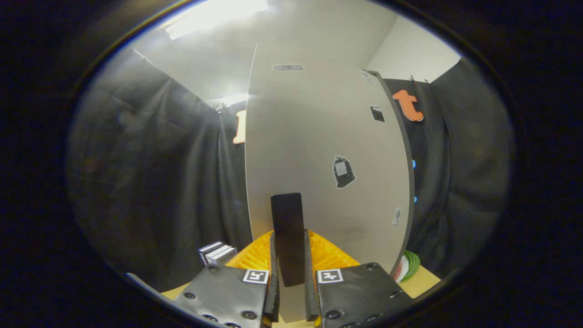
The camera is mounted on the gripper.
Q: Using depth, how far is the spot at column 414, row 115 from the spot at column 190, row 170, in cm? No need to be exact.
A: 143 cm
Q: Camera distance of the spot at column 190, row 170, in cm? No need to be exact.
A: 74 cm
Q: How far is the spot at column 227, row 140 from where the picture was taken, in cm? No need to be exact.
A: 104 cm
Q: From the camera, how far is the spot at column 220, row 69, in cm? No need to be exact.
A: 126 cm
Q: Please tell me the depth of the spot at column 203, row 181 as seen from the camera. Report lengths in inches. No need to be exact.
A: 32 in
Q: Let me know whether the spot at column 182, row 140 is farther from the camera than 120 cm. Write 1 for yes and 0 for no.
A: 0
